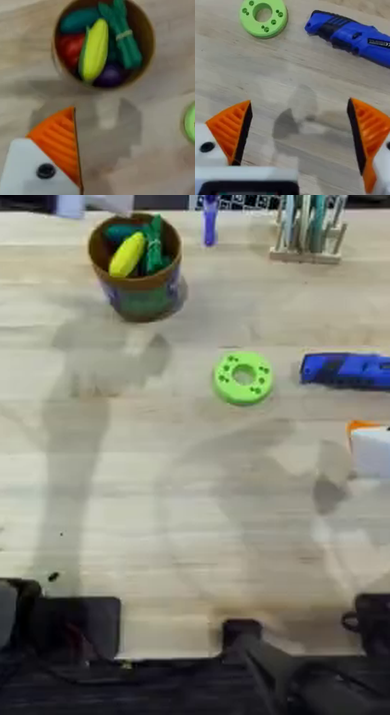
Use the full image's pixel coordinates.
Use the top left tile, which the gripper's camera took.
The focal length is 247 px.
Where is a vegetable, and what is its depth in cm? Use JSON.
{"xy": [94, 49], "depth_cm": 35.5}
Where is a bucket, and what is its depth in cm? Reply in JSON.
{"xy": [144, 24], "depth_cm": 37.9}
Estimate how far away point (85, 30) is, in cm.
37.2
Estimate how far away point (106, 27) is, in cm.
35.7
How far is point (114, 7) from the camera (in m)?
0.377
